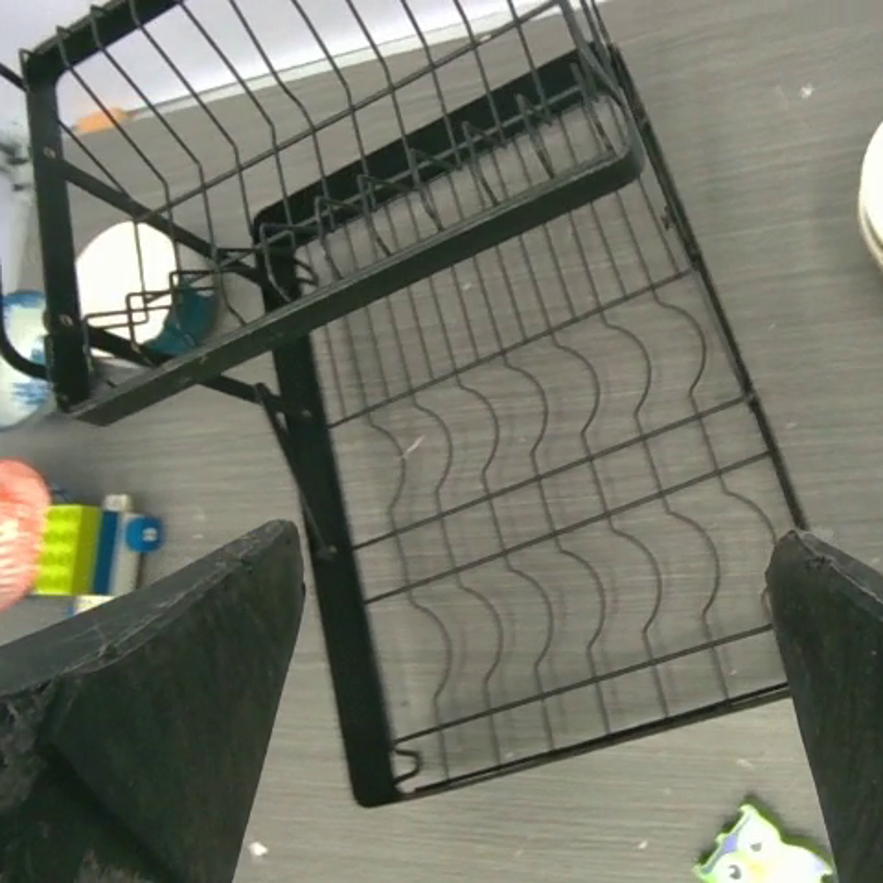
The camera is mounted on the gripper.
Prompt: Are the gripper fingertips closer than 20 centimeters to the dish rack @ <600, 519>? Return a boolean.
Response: false

